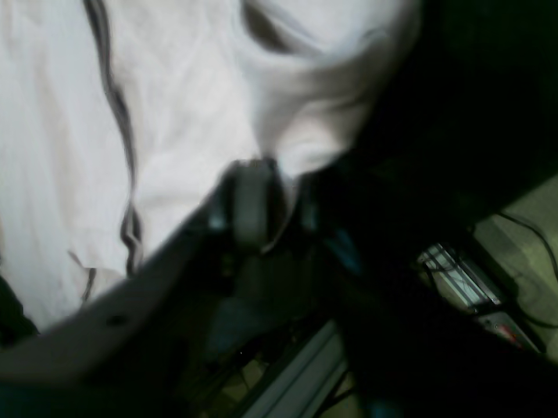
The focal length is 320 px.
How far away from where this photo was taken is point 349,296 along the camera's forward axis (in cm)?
7.1

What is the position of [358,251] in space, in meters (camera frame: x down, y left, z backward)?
(0.010, -0.018, -0.074)

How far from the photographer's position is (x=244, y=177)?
3.80 inches

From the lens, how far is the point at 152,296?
0.209 ft

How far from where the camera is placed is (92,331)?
0.06m

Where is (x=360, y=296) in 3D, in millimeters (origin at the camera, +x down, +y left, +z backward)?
(18, -17, -67)

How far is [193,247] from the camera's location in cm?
7.7

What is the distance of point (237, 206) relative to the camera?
8.9 cm

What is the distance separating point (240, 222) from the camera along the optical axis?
0.285 feet

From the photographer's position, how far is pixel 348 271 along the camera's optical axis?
7.1 cm

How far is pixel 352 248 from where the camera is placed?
0.07 meters
